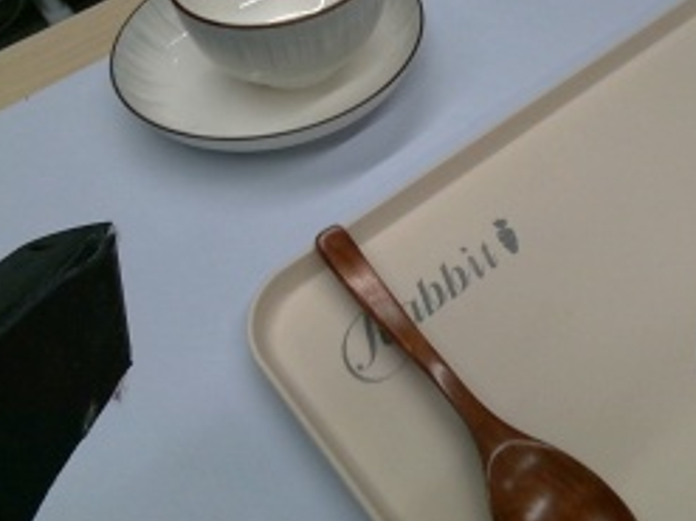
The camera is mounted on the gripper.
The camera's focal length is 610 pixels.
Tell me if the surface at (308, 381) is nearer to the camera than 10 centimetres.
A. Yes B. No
B
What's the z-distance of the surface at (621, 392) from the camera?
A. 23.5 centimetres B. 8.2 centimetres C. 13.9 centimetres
A
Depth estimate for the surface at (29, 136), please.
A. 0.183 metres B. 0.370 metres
B
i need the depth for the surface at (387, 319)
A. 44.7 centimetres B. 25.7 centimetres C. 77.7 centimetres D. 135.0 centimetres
B
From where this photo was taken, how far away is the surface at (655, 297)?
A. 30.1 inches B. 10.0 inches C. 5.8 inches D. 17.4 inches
B
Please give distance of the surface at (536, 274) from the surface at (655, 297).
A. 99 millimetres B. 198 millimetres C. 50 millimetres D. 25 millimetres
C
